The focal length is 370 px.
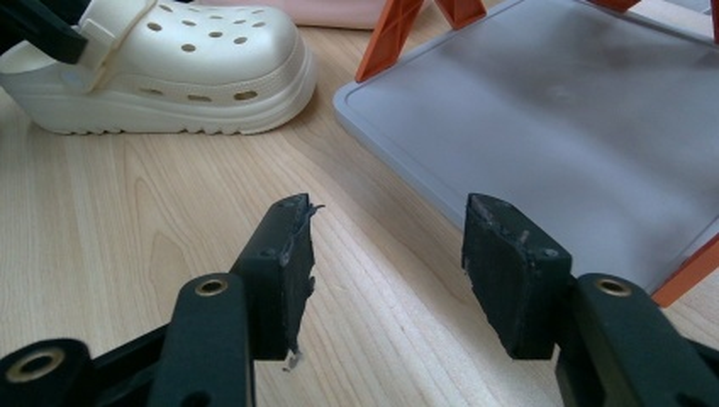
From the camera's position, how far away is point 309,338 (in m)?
0.19

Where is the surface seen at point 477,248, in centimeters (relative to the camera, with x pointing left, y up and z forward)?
(-2.9, -1.1, 9.1)

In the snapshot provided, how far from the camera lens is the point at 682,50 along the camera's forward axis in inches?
11.01

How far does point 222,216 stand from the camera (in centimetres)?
24.3

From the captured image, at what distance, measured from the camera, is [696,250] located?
18.4 cm

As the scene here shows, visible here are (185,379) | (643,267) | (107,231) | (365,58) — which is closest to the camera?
(185,379)

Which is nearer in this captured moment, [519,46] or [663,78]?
[663,78]

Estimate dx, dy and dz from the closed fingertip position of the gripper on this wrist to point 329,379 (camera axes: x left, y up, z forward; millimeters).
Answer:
(23, -78, 65)

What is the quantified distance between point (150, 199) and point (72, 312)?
0.274 feet

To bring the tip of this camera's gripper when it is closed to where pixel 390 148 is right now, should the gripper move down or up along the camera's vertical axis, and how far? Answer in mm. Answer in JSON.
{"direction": "up", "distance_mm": 44}

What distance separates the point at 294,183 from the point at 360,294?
0.09 metres

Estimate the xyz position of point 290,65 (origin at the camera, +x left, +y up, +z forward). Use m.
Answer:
(0.048, 0.098, 0.261)

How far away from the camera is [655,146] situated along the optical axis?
0.23 m

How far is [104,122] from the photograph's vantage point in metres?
0.29

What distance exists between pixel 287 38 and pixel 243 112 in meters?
0.06

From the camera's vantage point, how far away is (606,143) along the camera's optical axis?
0.766 feet

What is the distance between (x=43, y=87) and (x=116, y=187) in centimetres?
9.2

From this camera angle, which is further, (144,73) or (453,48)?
(453,48)

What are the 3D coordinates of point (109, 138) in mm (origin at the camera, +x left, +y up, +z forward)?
(208, 54, 305)

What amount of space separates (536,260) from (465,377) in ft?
0.41

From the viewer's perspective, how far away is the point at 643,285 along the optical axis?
0.18 meters

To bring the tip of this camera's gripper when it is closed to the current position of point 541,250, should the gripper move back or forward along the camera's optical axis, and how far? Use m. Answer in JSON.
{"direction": "back", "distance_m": 0.040}

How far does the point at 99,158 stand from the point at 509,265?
1.065 feet

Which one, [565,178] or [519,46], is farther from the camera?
[519,46]

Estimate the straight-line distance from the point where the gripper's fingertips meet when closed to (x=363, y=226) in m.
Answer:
0.11

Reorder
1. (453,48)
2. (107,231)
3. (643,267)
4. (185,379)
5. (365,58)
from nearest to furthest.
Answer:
(185,379)
(643,267)
(107,231)
(365,58)
(453,48)

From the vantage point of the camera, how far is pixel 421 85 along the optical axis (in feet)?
0.94
